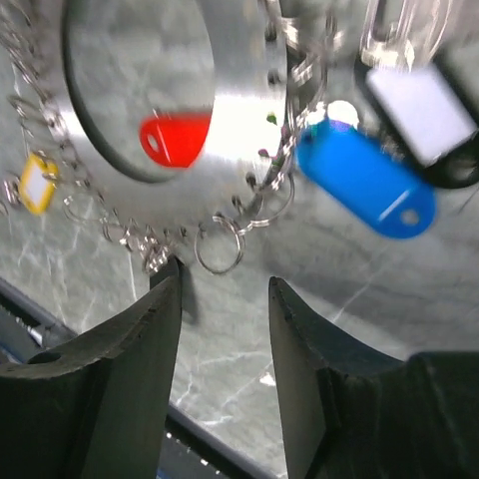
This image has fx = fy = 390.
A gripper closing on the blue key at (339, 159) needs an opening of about two centimetres.
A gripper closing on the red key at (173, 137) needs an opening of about two centimetres.
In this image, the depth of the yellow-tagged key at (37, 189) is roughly twenty-three centimetres.
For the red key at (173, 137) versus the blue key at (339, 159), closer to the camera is the blue key.
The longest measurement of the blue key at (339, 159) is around five centimetres.
